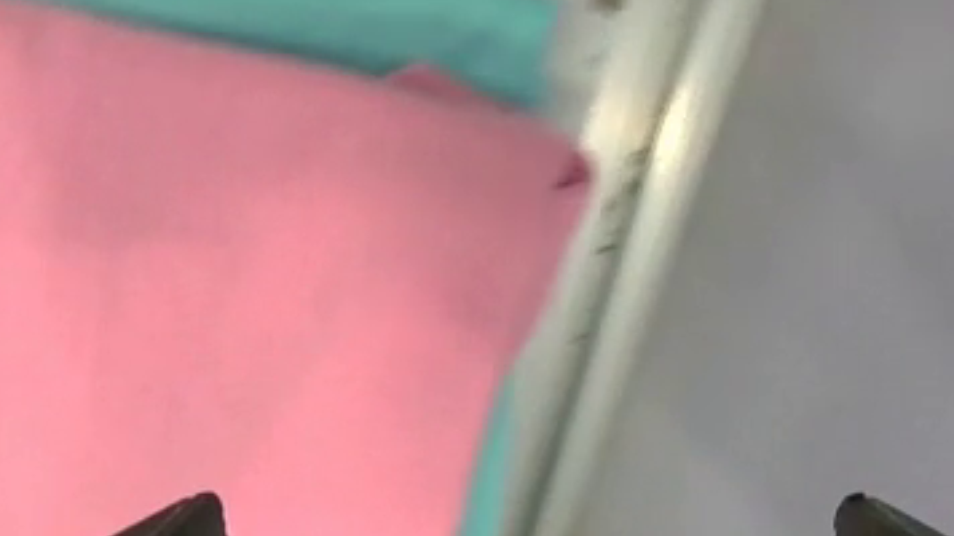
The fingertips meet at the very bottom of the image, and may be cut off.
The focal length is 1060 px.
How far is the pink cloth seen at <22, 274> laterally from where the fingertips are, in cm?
left by 9.8 cm
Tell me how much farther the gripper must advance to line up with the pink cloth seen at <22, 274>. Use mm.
65 mm
